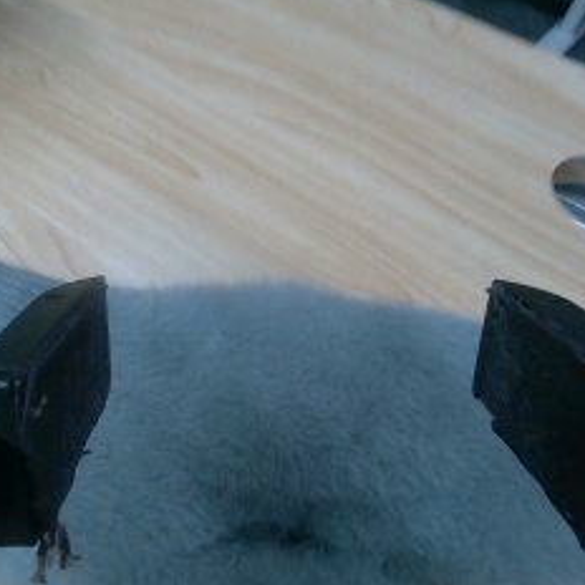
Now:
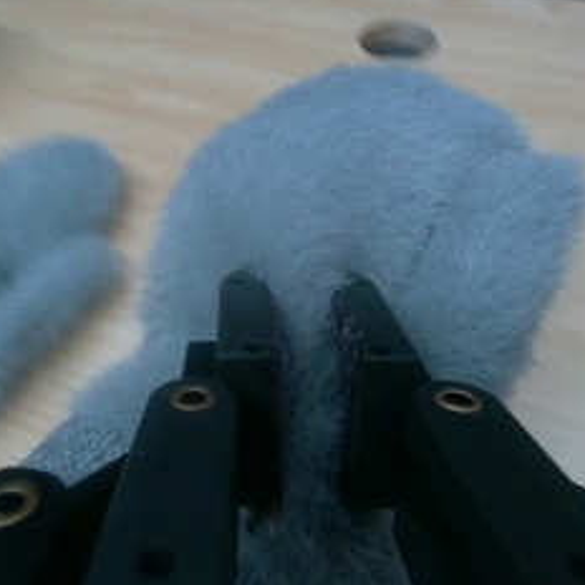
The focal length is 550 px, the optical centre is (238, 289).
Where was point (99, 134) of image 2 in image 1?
[125, 234]
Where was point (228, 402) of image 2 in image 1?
on the gripper
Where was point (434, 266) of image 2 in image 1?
out of view
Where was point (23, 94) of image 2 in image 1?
[41, 125]
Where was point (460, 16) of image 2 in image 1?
out of view
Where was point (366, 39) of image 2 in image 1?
[563, 178]
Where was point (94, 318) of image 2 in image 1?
out of view
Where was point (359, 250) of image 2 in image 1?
out of view
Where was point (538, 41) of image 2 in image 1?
out of view
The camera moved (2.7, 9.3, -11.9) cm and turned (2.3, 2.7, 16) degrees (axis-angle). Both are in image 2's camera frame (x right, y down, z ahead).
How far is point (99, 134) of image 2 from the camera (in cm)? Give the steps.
Match in image 1: (125, 234)
Lens distortion: small
Corrected for the turn = (125, 234) rotated by (-2.3, -2.7, -16) degrees = (90, 293)
Parallax in y = 293 − 134 = 159 px
Pixels from centre = 293 − 289 = 4 px
Depth = (focal length × move down − pixels from centre × move ahead) ÷ parallax = (550 × 9.3 − 4 × (-11.9)) ÷ 159 = (5115 − (-47.6)) ÷ 159 = 5162.6 ÷ 159 = 32.5 cm
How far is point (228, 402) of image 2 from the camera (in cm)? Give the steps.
Match in image 1: it moves with the camera, so can't triangulate
Depth by eye ≈ 7.0 cm
